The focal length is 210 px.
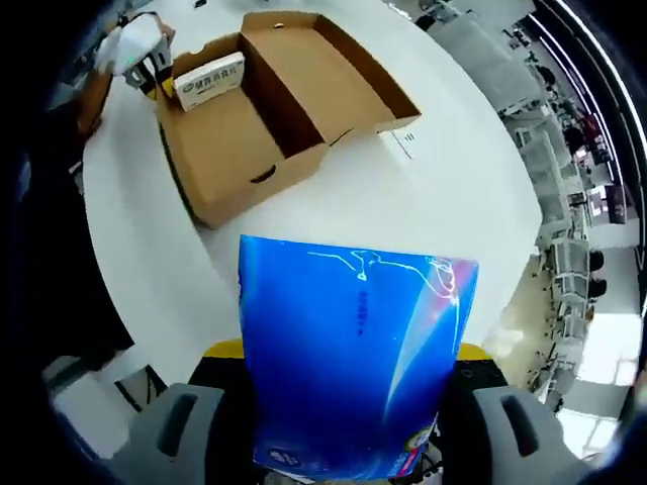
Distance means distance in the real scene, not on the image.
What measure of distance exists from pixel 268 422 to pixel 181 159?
12.17 inches

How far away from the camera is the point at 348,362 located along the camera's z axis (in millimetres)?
64

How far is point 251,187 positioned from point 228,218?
0.073m

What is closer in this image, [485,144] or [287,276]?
[287,276]

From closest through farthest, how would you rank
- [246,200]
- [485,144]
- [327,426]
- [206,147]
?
[327,426]
[246,200]
[206,147]
[485,144]

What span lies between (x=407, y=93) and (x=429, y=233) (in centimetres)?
32.4

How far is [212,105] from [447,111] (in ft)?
1.697

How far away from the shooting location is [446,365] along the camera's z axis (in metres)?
0.066

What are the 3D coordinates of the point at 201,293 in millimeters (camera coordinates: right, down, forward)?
(-180, 62, 236)

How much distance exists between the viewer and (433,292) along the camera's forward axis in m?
0.066

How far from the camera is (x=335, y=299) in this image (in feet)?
0.216

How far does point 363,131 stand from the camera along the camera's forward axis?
0.217 meters

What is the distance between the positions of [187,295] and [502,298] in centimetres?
65.4

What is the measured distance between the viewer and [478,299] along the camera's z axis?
378mm

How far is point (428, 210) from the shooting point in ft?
1.137

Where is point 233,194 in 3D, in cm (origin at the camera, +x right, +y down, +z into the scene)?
(-9.9, -5.0, 18.1)

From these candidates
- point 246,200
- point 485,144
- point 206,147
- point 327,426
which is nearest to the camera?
point 327,426

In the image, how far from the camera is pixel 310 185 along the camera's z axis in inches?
11.38

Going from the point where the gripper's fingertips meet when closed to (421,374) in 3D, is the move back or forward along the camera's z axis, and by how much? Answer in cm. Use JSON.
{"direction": "back", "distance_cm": 6.3}

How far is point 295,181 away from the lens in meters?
0.266

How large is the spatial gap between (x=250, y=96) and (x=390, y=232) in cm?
32.6

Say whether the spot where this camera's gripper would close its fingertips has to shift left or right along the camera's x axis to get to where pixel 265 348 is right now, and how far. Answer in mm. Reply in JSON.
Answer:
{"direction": "left", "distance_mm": 37}

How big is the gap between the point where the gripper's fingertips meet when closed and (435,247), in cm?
27.5

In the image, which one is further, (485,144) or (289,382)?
(485,144)

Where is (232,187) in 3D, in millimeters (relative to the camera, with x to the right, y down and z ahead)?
(-142, -80, 254)

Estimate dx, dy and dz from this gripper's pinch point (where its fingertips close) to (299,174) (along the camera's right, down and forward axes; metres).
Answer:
(-0.058, -0.144, 0.120)
